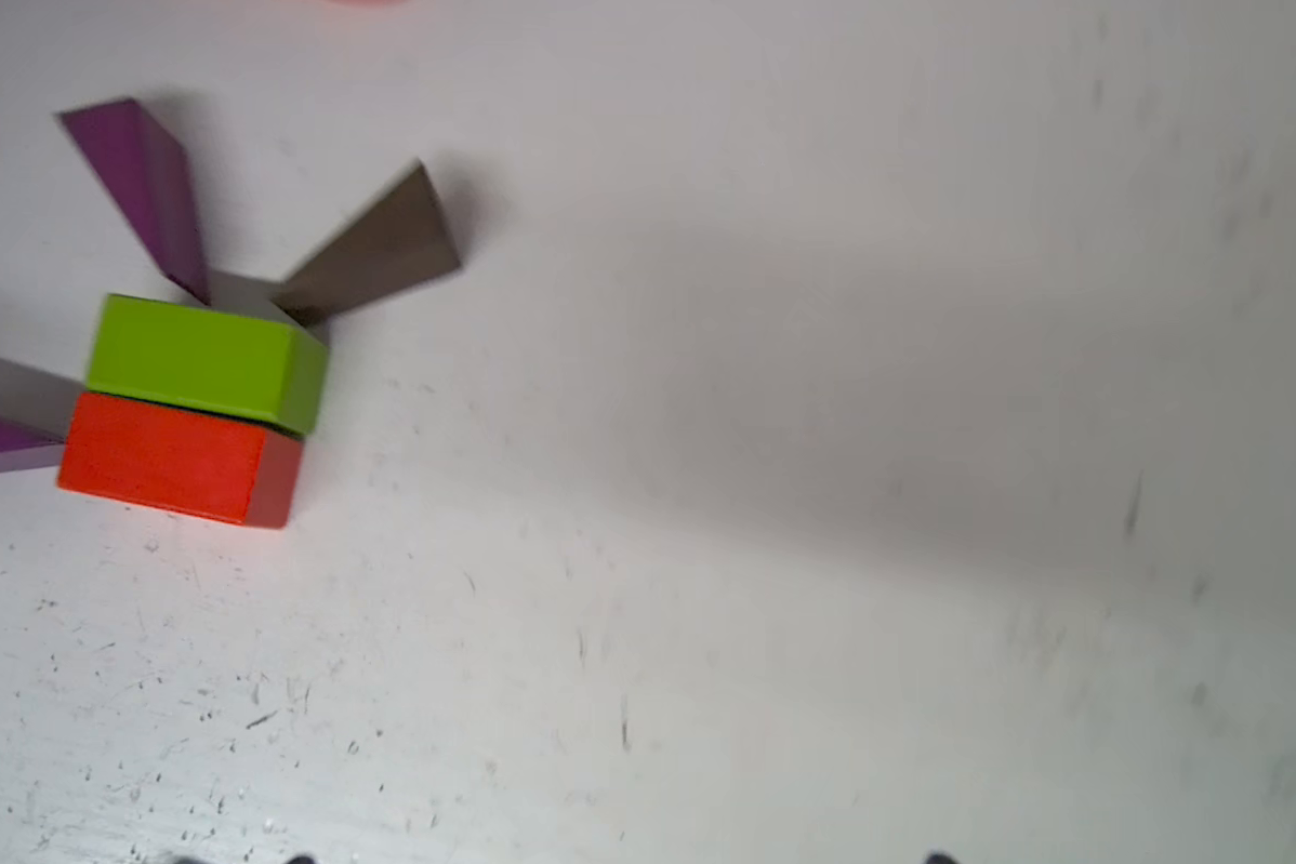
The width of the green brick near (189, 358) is 0.03 meters.
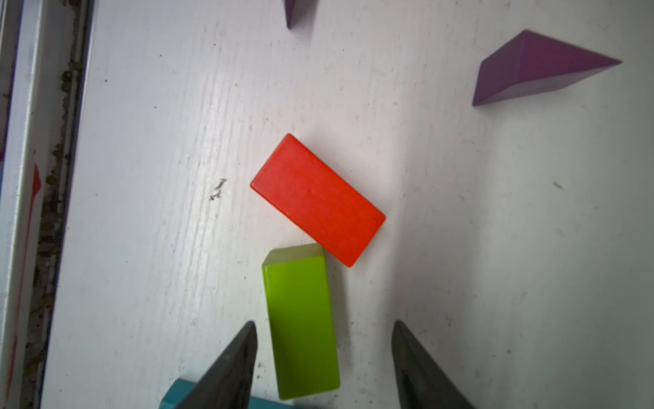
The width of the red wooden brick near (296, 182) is 0.03 meters.
